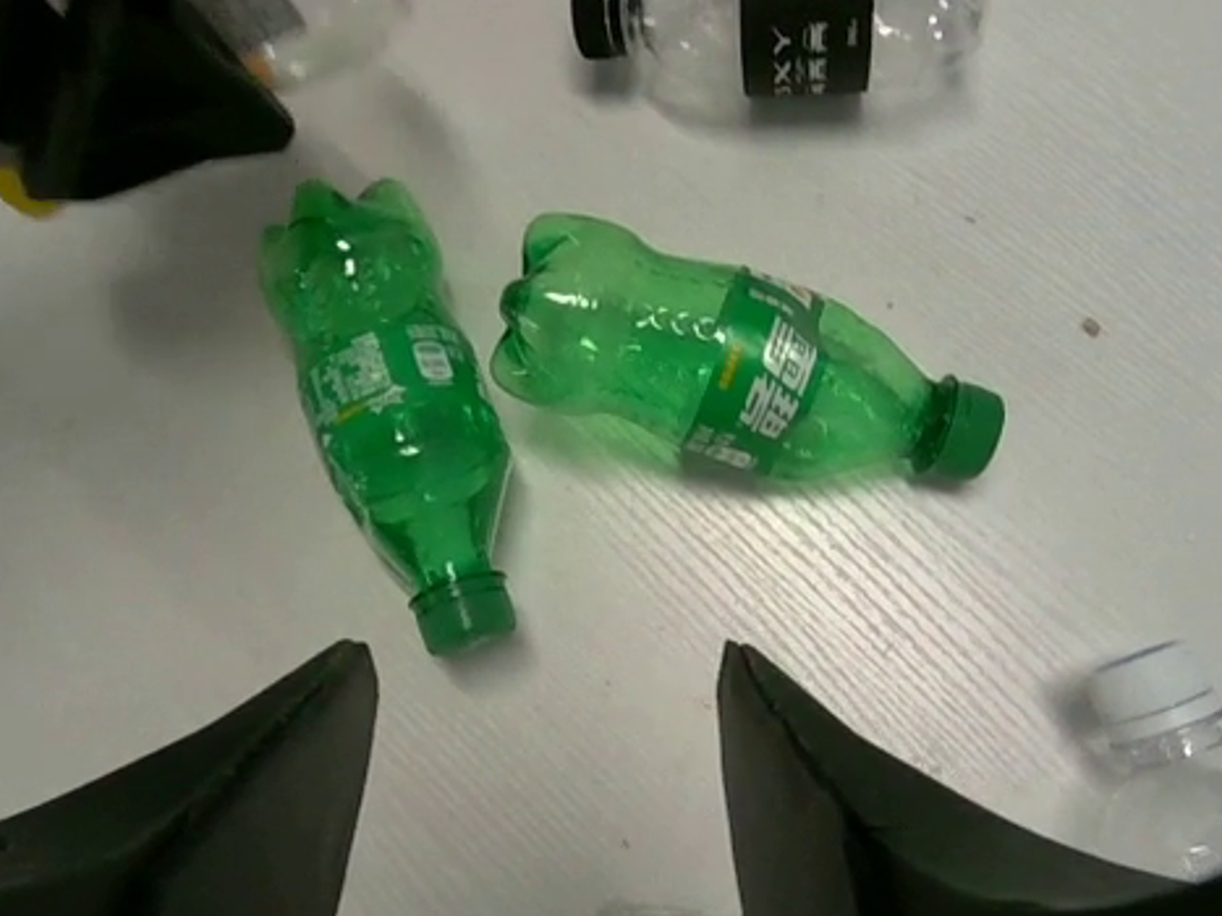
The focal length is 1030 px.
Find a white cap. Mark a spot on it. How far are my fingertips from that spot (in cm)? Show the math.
Where the fingertips would meet: at (546, 666), depth ≈ 14.9 cm
White cap: at (1155, 692), depth ≈ 27.8 cm
Forward = object depth − fingertip depth = 27.8 − 14.9 = 12.9 cm
Right of the fingertips ≈ 16.1 cm
Down from the fingertips ≈ 2.2 cm
Straight-line distance = √(forward² + right² + down²) = √(12.9² + 16.1² + 2.2²) = 20.7 cm
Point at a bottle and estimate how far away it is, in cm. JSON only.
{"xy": [393, 399], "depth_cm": 31.1}
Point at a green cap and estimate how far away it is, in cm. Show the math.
Pixel: (464, 613)
Edges: (419, 629), (508, 599)
Apparent size = √((508 − 419)² + (629 − 599)²) = 94 px
Actual size ≈ 2.9 cm
Depth = focal length × actual size / apparent size = 1030 × 2.9 / 94 = 31.8 cm
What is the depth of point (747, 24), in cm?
32.9
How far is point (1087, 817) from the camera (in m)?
0.316
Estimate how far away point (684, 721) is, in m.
0.341
